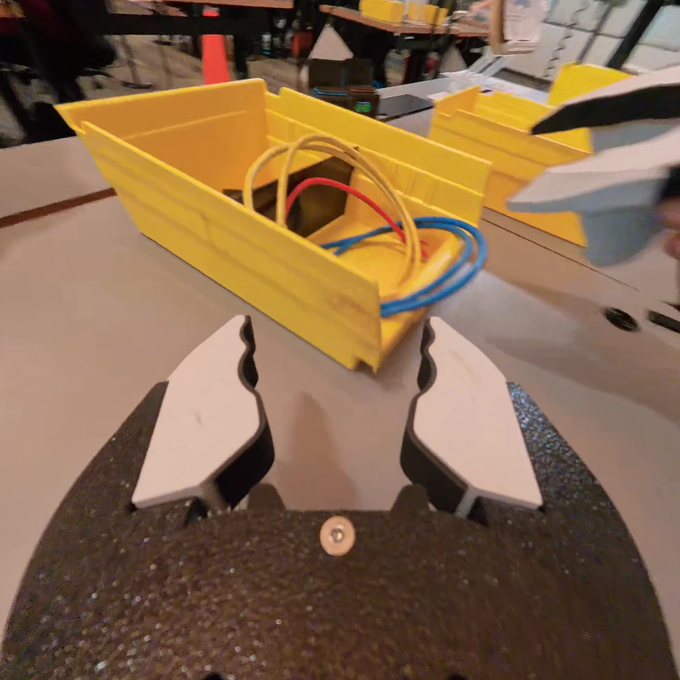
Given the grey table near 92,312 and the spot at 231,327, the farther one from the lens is the grey table near 92,312.
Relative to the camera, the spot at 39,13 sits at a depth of 101.1cm.
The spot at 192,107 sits 28.1cm from the camera.
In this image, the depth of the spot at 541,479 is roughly 6.2cm.
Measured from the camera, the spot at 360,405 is 20.9cm away.
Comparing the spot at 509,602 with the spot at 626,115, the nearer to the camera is the spot at 509,602.
